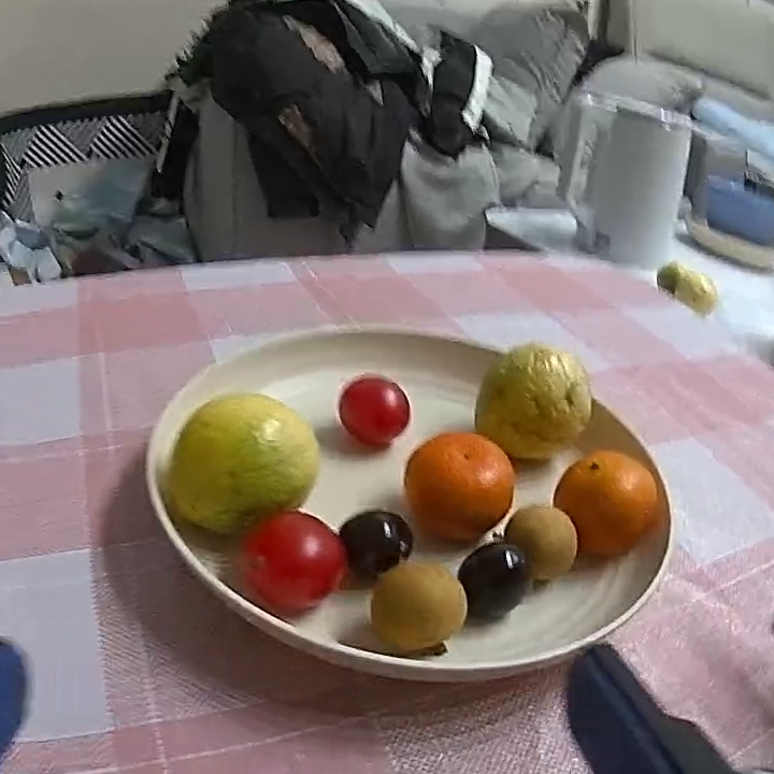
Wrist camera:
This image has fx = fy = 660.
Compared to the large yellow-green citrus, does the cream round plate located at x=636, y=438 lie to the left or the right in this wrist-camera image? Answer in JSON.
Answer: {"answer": "right"}
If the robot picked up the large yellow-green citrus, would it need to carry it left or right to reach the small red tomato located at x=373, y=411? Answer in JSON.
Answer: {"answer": "right"}
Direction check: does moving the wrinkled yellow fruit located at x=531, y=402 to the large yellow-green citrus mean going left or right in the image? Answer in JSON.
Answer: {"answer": "left"}
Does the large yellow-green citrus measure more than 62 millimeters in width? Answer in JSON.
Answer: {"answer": false}
